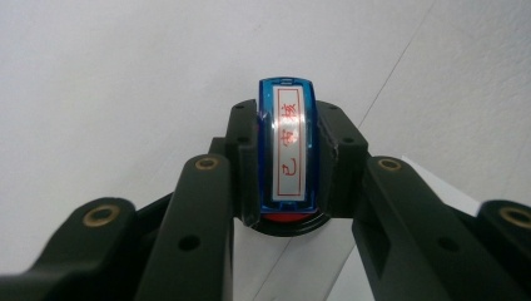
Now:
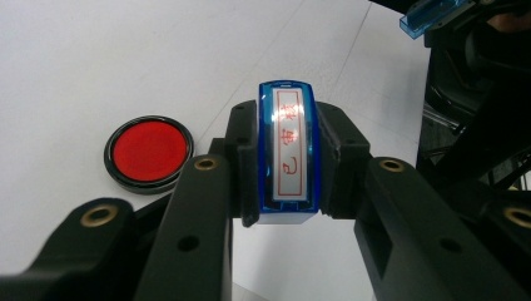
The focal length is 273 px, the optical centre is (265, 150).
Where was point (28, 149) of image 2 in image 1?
[111, 145]
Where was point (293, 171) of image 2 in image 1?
moved
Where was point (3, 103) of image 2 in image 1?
[72, 66]
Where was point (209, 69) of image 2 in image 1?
[357, 15]
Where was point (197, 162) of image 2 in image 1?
on the gripper
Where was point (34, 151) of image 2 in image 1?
[119, 148]
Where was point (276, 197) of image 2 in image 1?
moved
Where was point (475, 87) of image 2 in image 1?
out of view
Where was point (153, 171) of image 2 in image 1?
hidden
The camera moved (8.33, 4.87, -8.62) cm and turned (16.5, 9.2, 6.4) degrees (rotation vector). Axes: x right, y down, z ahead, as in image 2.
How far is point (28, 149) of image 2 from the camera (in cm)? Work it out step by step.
Match in image 1: (111, 145)
Lens distortion: small
Without the rotation = (111, 145) rotated by (-16.5, -9.2, -6.4) degrees = (42, 253)
Parallax in y = 253 - 149 = 104 px
Pixels from centre = 253 - 150 = 103 px
Depth = (focal length * move down - pixels from centre * move ahead) / parallax = (273 * 4.87 - 103 * (-8.62)) / 104 = (1329.51 - (-887.86)) / 104 = 2217.37 / 104 = 21.3 cm
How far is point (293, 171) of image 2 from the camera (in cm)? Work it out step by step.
Match in image 1: it moved, so can't triangulate
Estimated depth ≈ 9.9 cm
